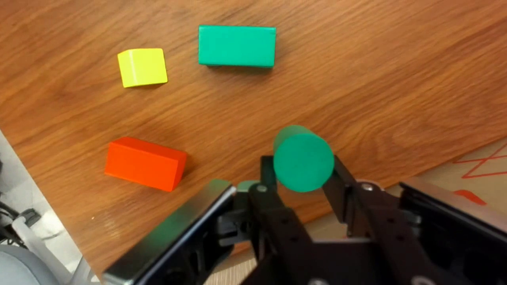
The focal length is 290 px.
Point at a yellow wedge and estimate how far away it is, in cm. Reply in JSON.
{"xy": [143, 67], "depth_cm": 24.3}
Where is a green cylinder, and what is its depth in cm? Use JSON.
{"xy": [304, 162], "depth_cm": 14.8}
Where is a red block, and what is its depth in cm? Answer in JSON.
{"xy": [138, 166], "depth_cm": 24.3}
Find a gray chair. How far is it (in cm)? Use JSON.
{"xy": [18, 263], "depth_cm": 71.0}
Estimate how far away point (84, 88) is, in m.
0.266
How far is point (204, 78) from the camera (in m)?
0.257
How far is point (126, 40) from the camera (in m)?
0.255
